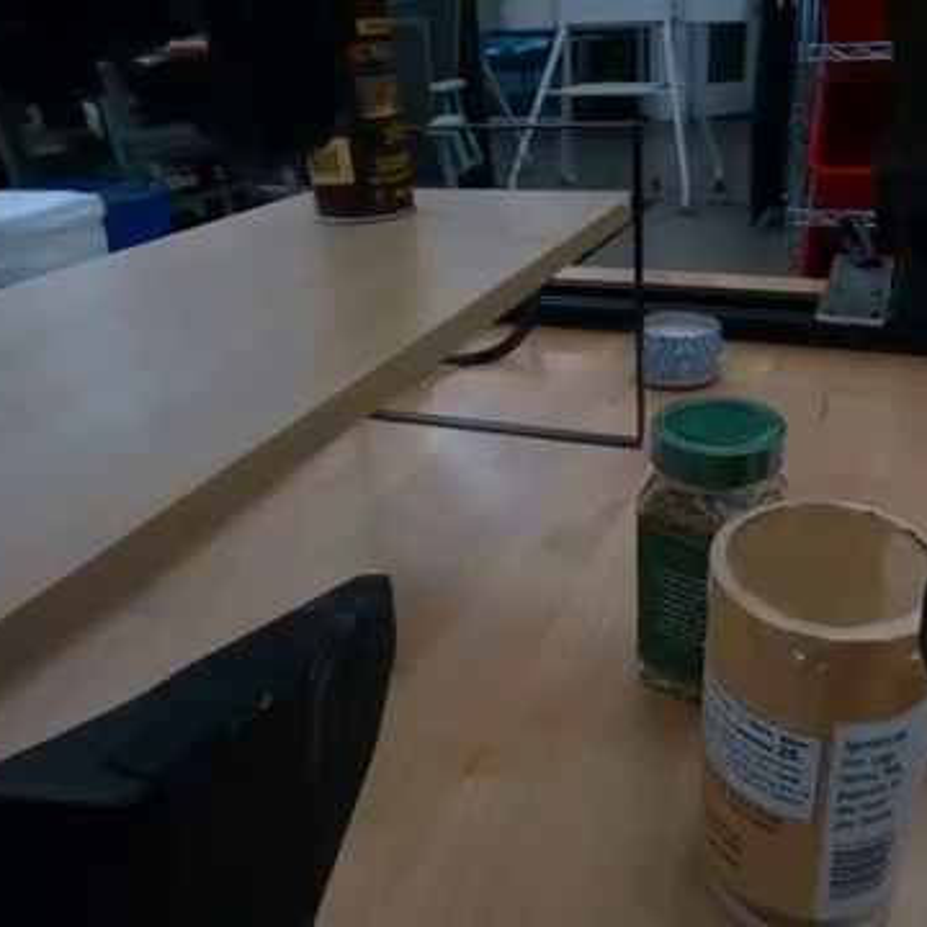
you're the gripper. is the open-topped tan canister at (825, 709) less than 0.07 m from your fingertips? no
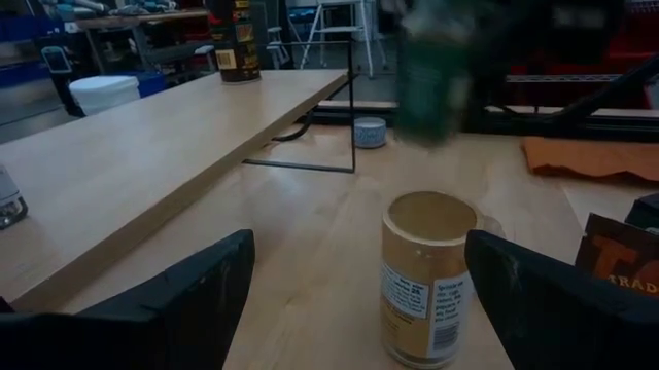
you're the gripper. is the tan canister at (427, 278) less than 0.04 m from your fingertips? no
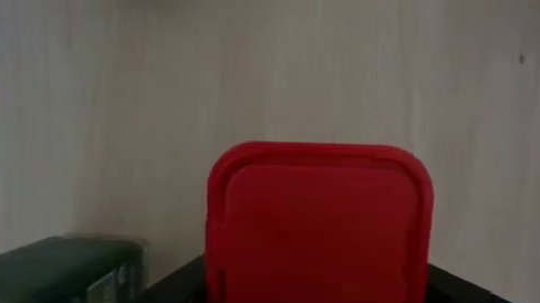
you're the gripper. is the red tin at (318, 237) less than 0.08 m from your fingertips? yes
